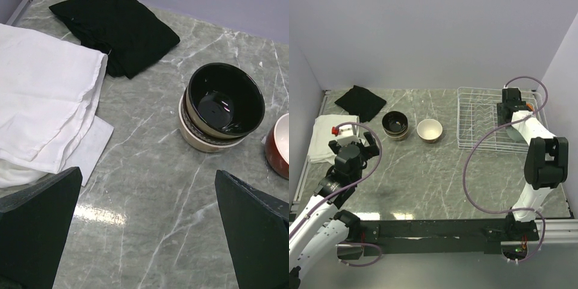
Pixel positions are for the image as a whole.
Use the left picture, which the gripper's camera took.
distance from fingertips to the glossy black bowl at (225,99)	254 mm
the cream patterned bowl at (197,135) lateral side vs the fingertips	Right
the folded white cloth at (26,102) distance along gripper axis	189 mm
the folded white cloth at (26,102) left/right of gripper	Left
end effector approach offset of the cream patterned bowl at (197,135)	143 mm
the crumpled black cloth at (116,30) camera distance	447 mm
